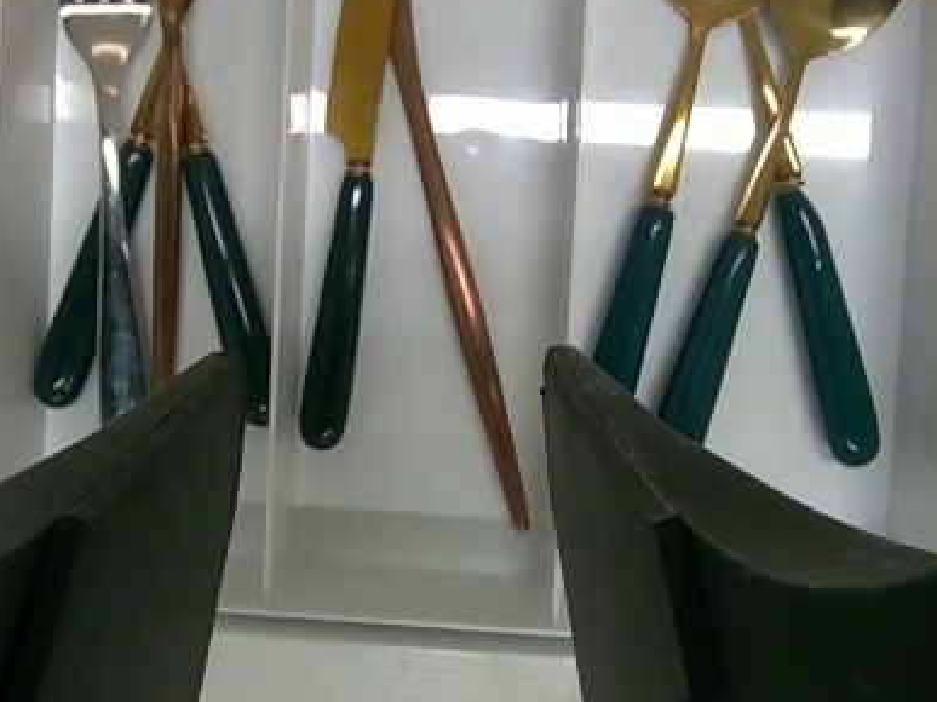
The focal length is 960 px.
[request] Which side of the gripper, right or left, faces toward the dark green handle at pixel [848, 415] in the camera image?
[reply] Right
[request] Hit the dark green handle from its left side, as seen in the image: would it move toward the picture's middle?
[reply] No
